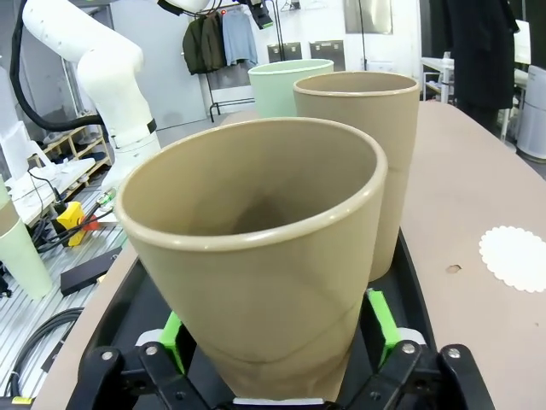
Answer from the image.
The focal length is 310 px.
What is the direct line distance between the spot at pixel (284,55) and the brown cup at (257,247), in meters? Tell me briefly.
3.988 m or so.
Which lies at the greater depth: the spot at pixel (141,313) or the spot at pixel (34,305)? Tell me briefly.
Looks like the spot at pixel (34,305).
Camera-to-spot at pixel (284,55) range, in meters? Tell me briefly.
Depth: 3.506 m.
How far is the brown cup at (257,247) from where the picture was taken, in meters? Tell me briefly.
About 0.061 m from the camera.
